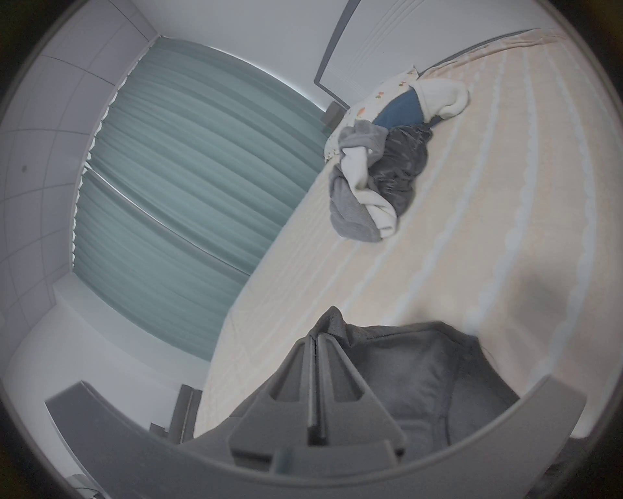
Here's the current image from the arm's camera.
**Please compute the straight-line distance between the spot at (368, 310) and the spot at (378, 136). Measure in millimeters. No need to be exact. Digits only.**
292

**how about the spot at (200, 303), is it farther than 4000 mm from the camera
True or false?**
false

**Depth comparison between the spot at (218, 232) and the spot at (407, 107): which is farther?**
spot at (218, 232)

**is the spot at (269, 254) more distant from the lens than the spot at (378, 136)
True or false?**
true

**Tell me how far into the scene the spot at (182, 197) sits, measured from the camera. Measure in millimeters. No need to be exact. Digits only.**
1260

